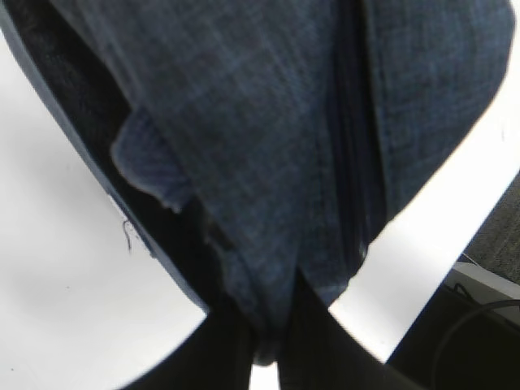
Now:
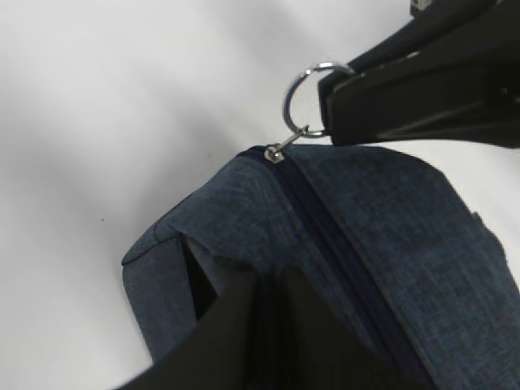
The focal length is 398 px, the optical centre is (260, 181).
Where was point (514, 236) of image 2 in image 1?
out of view
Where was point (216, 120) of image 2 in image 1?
out of view
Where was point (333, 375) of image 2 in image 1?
on the gripper
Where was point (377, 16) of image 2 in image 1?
out of view
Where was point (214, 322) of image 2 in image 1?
on the gripper
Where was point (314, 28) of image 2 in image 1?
out of view
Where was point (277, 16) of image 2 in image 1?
out of view
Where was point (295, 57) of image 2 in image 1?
out of view
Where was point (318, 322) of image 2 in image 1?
on the gripper
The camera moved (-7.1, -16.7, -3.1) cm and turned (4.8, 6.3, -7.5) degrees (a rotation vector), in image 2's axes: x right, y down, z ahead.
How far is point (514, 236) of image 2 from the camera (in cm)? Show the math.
In image 1: out of view, so can't triangulate
Depth by eye ≈ 34.4 cm
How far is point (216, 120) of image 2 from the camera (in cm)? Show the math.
In image 1: out of view, so can't triangulate
Depth by eye ≈ 31.6 cm
